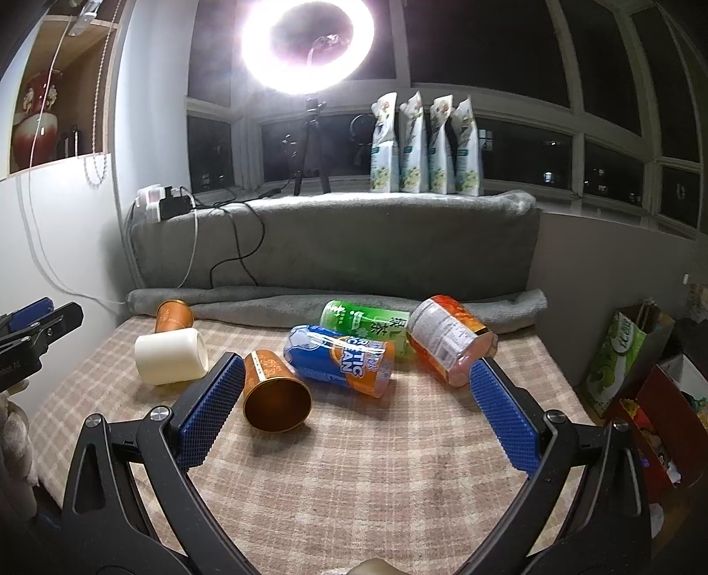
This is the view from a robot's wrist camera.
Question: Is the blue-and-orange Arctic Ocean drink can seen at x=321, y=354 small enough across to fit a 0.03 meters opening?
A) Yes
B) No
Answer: B

